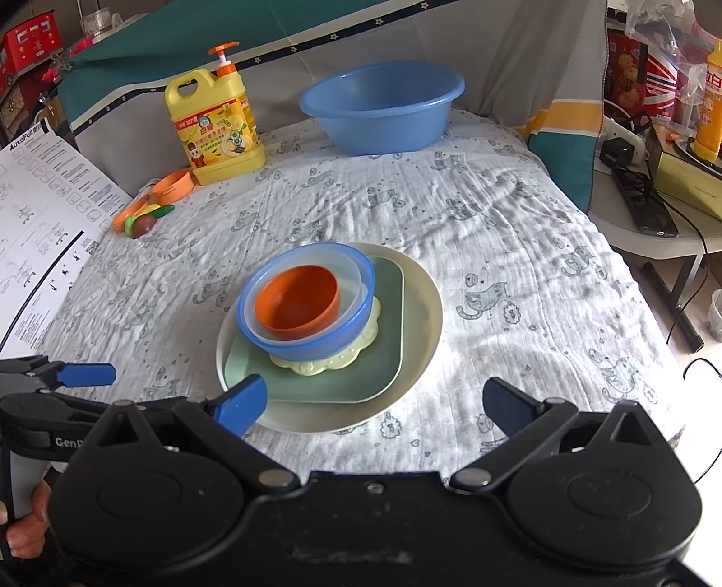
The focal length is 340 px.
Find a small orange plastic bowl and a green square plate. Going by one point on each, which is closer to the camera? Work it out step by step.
Small orange plastic bowl: at (296, 309), depth ≈ 25.0 cm
Green square plate: at (361, 375), depth ≈ 22.5 cm
Depths: 22.5 < 25.0
Answer: green square plate
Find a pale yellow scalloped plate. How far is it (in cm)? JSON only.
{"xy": [336, 361], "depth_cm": 23.4}
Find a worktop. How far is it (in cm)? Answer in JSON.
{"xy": [497, 235], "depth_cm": 32.3}
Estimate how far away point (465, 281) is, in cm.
28.5
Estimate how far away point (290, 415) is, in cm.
21.6
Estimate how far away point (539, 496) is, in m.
0.05
